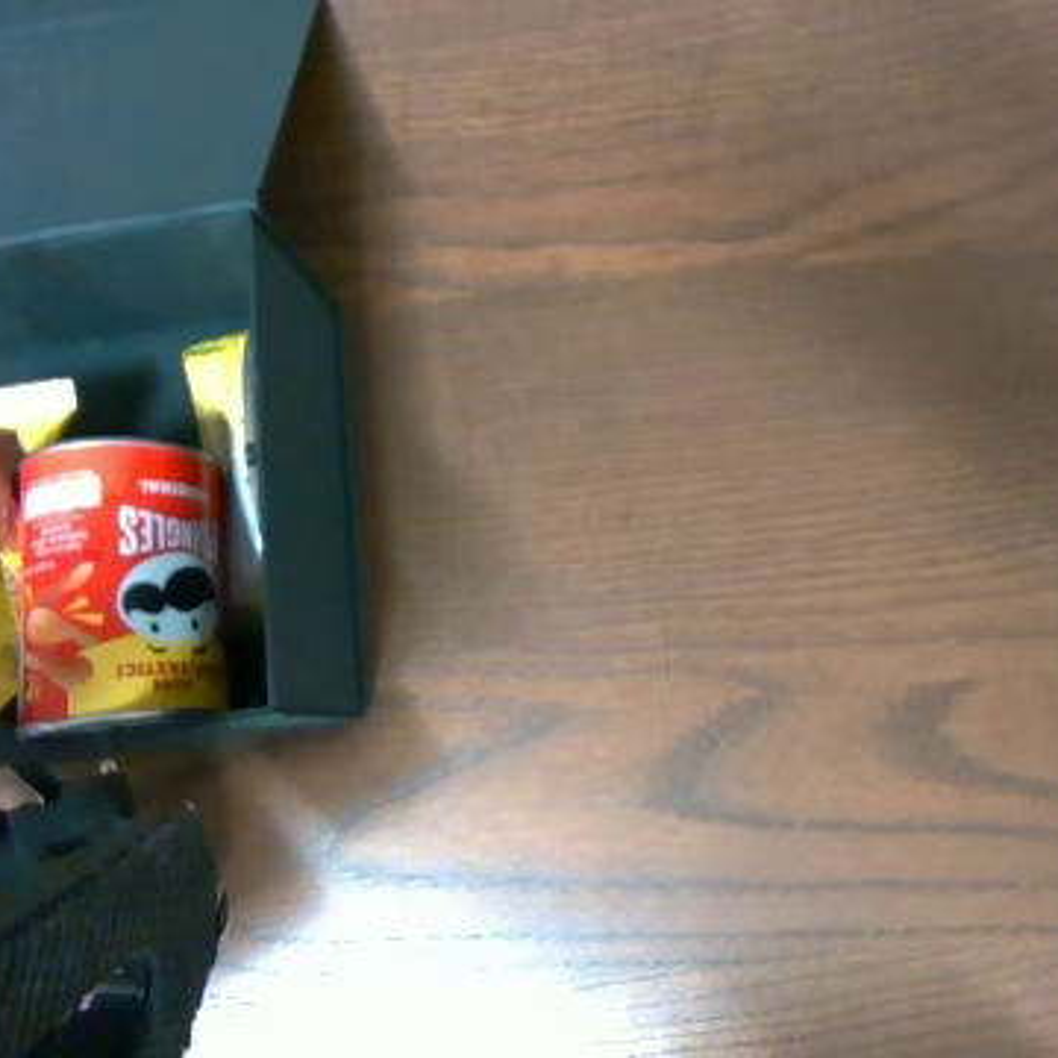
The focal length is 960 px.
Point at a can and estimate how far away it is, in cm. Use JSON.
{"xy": [121, 498], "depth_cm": 32.9}
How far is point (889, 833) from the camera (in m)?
0.359
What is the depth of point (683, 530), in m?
0.387
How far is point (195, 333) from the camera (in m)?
0.407
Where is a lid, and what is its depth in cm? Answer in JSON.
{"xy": [69, 116], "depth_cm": 38.1}
